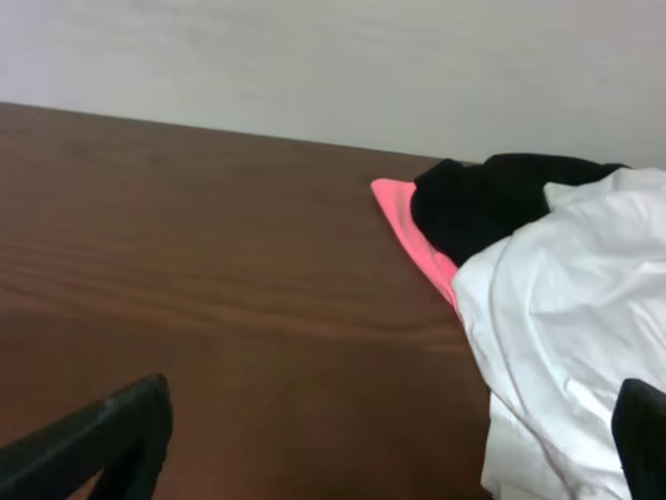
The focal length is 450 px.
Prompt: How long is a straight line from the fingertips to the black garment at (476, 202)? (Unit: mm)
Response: From the end effector fingertips to the black garment at (476, 202) it is 359 millimetres.

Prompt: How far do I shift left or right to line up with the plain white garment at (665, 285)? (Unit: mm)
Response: Laterally, the plain white garment at (665, 285) lies away from the gripper tips by 243 millimetres to the right.

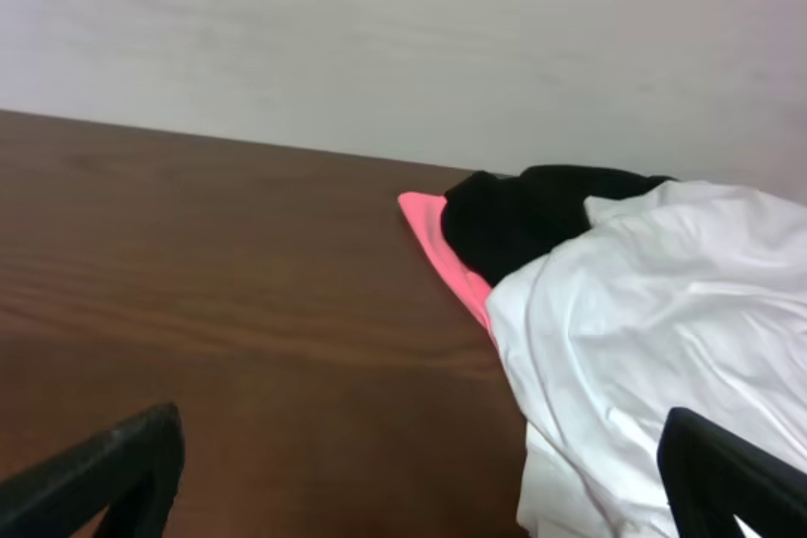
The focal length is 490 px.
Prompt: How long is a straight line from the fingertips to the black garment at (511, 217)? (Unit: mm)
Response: From the end effector fingertips to the black garment at (511, 217) it is 359 millimetres.

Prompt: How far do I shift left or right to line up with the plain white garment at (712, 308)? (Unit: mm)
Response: Laterally, the plain white garment at (712, 308) lies away from the gripper tips by 239 millimetres to the right.

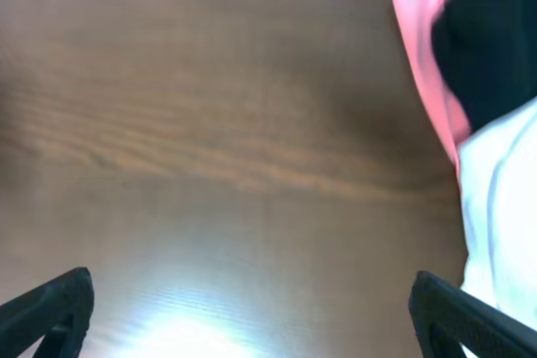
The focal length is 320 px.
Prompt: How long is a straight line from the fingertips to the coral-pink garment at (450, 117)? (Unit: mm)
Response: From the end effector fingertips to the coral-pink garment at (450, 117) it is 308 millimetres.

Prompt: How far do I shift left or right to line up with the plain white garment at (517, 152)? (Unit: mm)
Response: Laterally, the plain white garment at (517, 152) lies away from the gripper tips by 232 millimetres to the right.

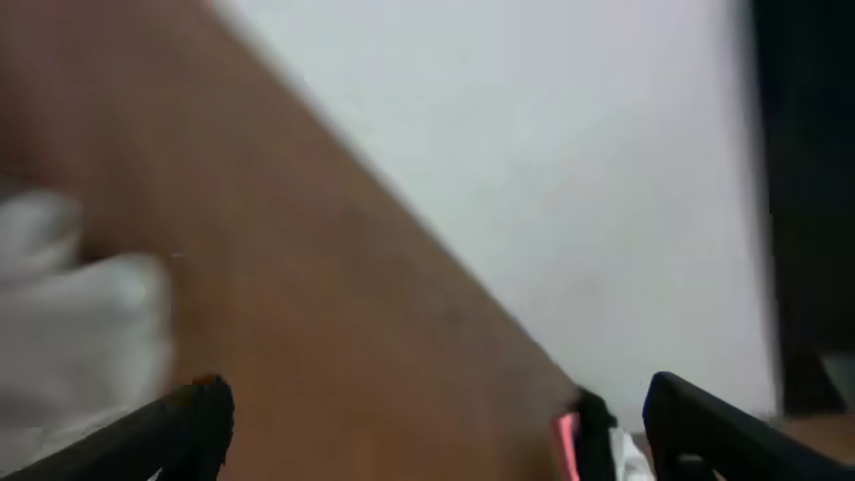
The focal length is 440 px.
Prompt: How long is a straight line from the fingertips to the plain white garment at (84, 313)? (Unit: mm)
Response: From the end effector fingertips to the plain white garment at (84, 313) it is 178 millimetres.

